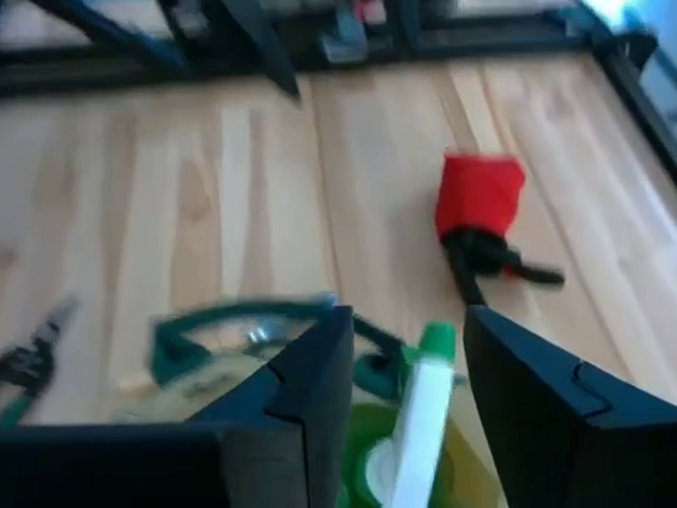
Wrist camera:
(1) If the red-and-black glove slid sideways at a constant speed, which way, right or left, would get it out of the photo later? Return JSON.
Solution: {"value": "left"}
(2) Suppose the picture is rotated 270 degrees counterclockwise. Is the red-and-black glove then in the bottom or top half? Return JSON.
Solution: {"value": "bottom"}
(3) Scanning the photo bottom row first and moving up, which gets encountered earlier, the green-handled pruner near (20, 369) or the red-and-black glove? Return JSON.
Solution: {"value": "the green-handled pruner"}
(4) If I crop the image to keep only what lies right of the gripper, will the green-handled pruner still be in the crop? Return JSON.
Solution: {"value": "no"}
(5) To grab the green-handled pruner, should the operator jog the gripper to the left or right, as seen in the camera image? Return JSON.
Solution: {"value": "left"}
